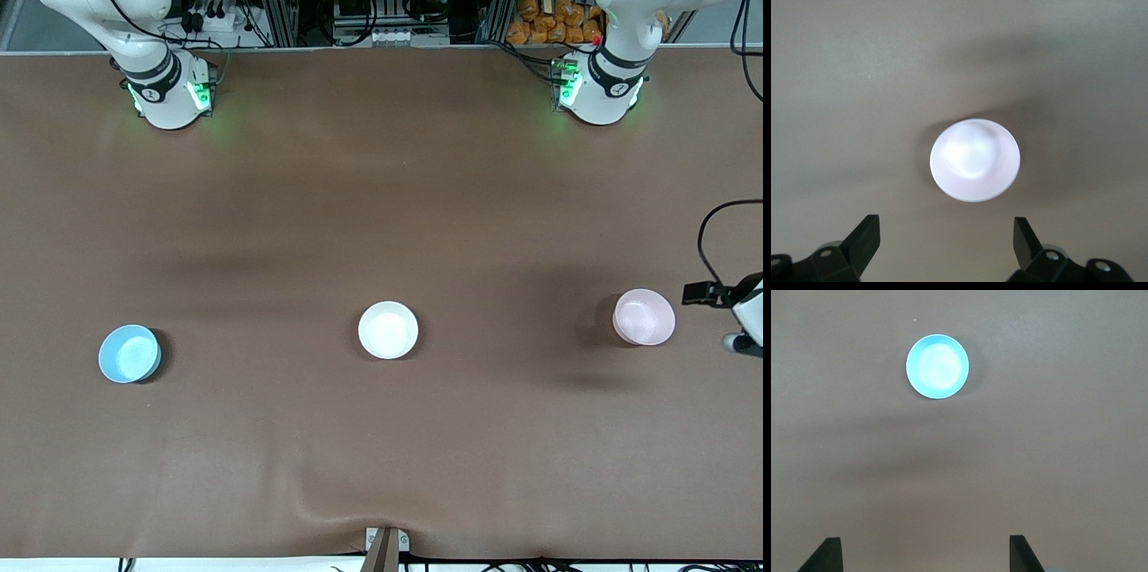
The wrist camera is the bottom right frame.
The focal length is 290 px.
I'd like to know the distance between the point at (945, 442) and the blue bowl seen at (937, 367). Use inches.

about 6.3 inches

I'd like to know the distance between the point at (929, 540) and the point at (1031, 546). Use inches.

about 9.3 inches

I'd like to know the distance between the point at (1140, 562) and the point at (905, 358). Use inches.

about 27.1 inches

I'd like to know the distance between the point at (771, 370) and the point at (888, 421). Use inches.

about 10.9 inches

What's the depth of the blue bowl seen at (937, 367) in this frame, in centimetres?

about 57.5 centimetres

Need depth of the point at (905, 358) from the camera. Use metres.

about 0.579 metres

